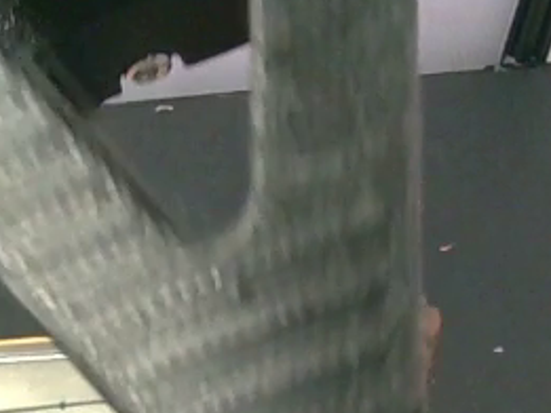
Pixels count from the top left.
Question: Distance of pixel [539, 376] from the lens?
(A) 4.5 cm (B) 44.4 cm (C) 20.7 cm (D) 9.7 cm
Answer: B

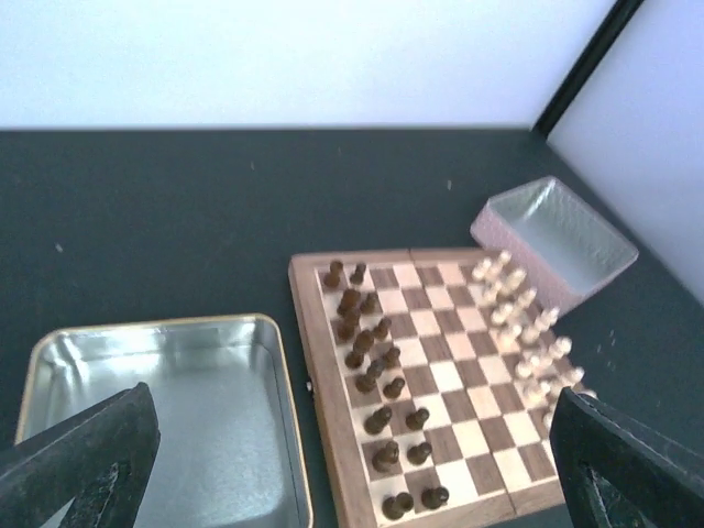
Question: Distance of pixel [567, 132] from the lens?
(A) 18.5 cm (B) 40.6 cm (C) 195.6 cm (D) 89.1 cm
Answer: D

